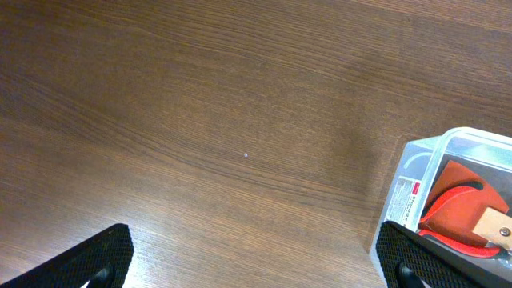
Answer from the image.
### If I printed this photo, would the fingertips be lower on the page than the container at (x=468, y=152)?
yes

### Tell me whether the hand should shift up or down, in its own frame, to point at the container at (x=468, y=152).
down

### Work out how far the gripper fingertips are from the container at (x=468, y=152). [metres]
about 0.339 metres

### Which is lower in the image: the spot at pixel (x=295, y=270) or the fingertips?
the spot at pixel (x=295, y=270)

